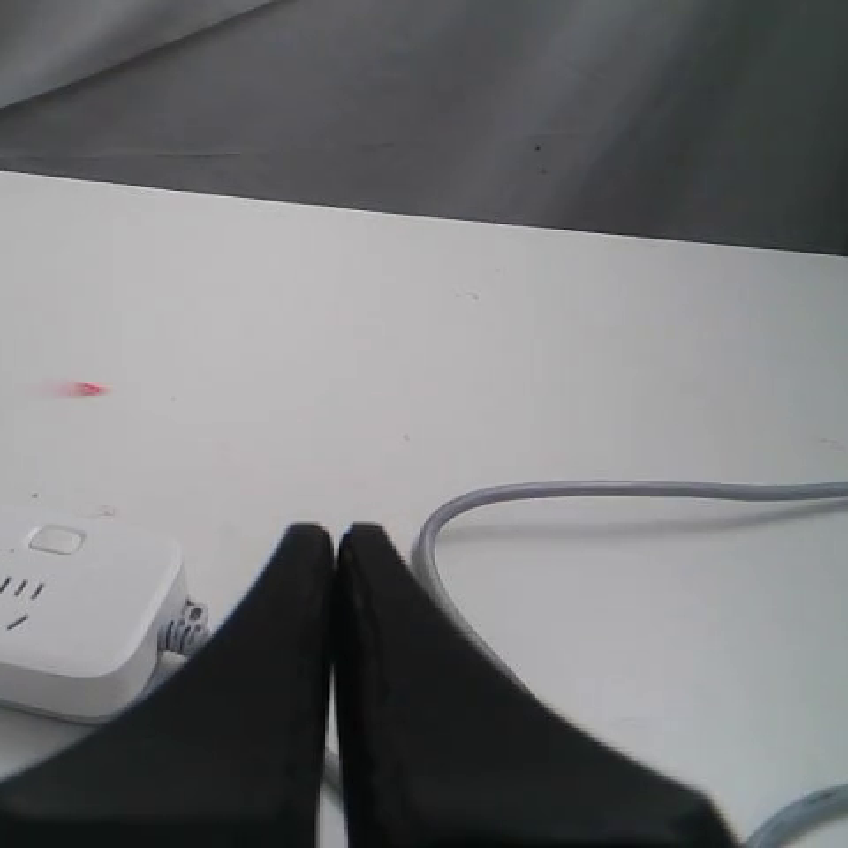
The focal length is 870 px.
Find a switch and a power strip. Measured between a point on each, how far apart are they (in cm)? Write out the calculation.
Switch: at (55, 539), depth: about 32.5 cm
Power strip: at (36, 610), depth: about 29.7 cm
Offset in the image plane: about 1.9 cm
Depth offset = 32.5 - 29.7 = 2.8 cm
Distance = sqrt(offset in the image plane^2 + depth offset^2) = sqrt(1.9^2 + 2.8^2) = 3.4 cm
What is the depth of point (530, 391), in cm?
48.8
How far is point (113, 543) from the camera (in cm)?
32.3
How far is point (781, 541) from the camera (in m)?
0.397
